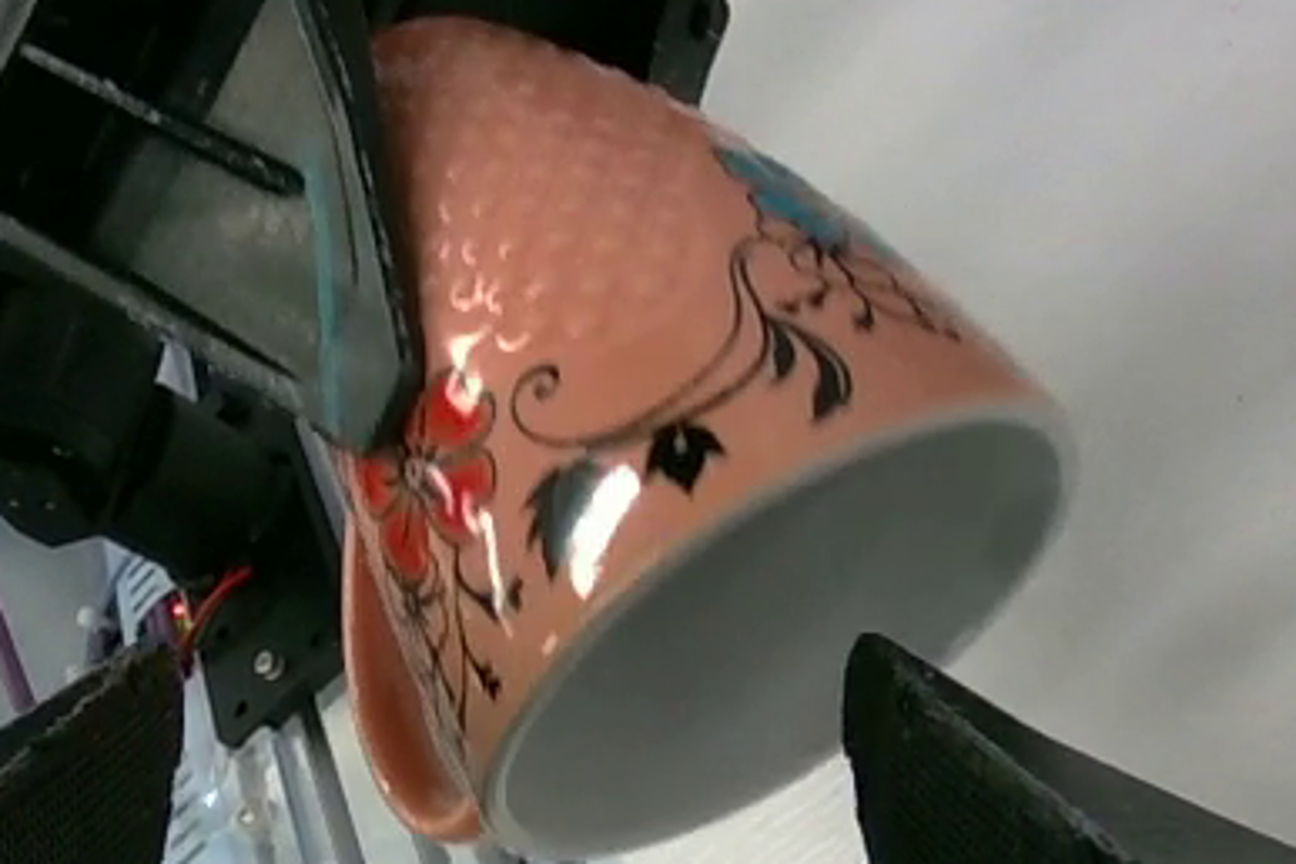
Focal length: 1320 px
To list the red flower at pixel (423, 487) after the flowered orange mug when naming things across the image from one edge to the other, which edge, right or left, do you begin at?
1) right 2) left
1)
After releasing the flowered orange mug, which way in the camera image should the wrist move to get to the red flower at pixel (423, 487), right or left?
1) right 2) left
2)
